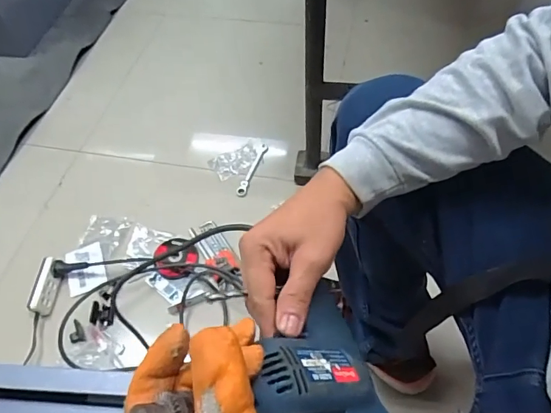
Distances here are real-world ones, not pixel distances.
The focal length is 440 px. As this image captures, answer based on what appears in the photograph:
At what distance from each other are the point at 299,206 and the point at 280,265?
0.050 metres

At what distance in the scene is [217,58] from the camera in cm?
126.5

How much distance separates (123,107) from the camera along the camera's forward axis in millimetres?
1349

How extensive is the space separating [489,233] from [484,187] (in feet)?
0.138

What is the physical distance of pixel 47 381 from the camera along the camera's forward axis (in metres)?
0.608

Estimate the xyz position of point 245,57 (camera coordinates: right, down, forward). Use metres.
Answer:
(-0.085, -0.426, 1.252)

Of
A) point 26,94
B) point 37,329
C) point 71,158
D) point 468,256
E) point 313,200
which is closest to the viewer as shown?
point 313,200

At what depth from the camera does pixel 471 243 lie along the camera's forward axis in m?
0.402

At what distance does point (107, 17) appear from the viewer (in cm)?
138.6

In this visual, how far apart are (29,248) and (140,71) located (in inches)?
25.16

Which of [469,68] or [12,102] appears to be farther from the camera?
[12,102]

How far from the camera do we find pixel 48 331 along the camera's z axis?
82.9 centimetres

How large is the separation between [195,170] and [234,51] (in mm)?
430

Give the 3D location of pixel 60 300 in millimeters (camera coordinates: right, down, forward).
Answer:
(-418, 182, 852)

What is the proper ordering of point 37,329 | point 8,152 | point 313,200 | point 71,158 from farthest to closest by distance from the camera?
point 8,152 > point 71,158 > point 37,329 > point 313,200

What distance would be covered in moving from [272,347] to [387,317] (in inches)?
15.25

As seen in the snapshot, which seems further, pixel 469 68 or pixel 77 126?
pixel 77 126

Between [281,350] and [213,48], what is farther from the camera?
[213,48]

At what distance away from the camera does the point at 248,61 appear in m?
1.264

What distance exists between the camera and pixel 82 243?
92.5cm

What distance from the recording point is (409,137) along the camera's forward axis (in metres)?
0.355

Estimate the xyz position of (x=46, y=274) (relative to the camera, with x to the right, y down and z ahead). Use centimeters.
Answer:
(-44.5, 13.3, 85.1)

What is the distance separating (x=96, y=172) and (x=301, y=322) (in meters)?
0.833
